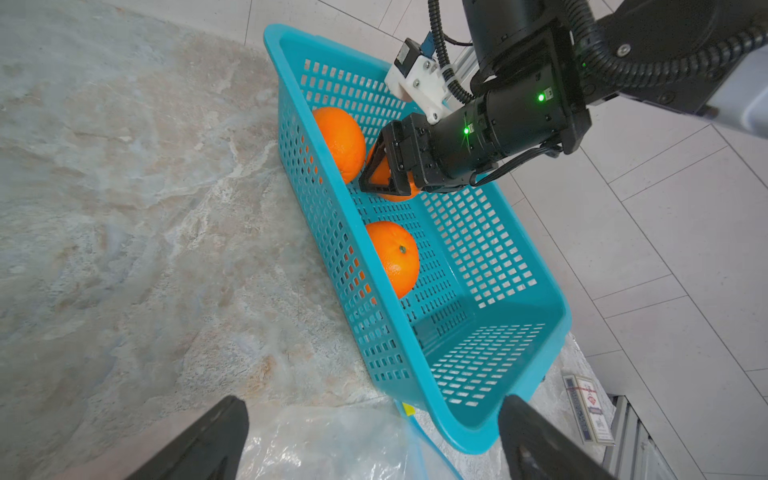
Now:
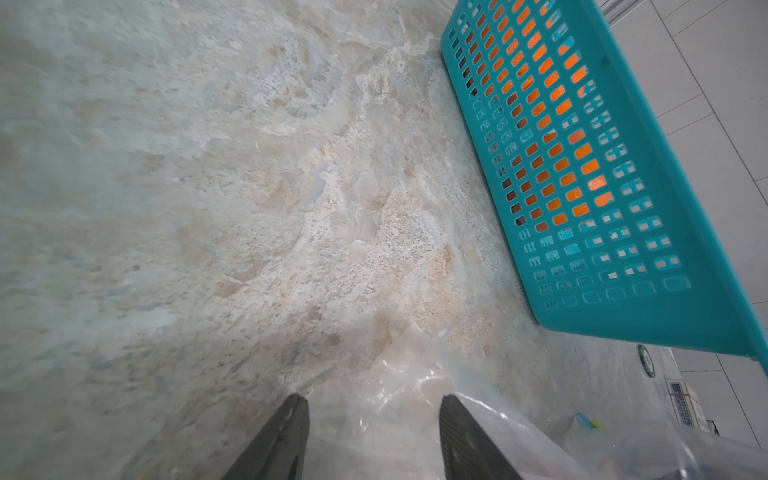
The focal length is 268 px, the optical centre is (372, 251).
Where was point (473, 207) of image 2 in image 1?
[307, 303]
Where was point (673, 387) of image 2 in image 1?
[568, 382]
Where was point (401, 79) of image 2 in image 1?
[225, 209]
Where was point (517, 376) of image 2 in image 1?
[347, 453]
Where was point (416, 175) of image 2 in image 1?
[234, 301]
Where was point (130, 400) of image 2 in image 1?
out of view
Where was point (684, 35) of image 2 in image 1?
hidden
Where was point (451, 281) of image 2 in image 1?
[269, 390]
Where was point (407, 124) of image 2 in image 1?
[228, 253]
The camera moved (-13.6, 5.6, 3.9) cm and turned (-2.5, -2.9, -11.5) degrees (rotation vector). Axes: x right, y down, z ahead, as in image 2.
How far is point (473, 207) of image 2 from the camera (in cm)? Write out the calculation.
In image 1: (307, 303)
Lens distortion: small
With the camera's turn undone = (307, 303) rotated by (2.5, 2.9, 11.5) degrees = (314, 278)
Shift in x = 314 − 473 = -159 px
Pixels from centre = 314 − 372 = -58 px
Depth = (focal length × move right − pixels from centre × move ahead) / shift = (268 × (-13.6) − (-58) × 3.9) / (-159) = (-3644.8 − (-226.2)) / (-159) = -3418.6 / (-159) = 21.5 cm
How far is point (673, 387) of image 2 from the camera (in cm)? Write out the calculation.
In image 1: (568, 382)
Lens distortion: small, but non-square pixels can throw off triangulation
Depth ≈ 39.4 cm
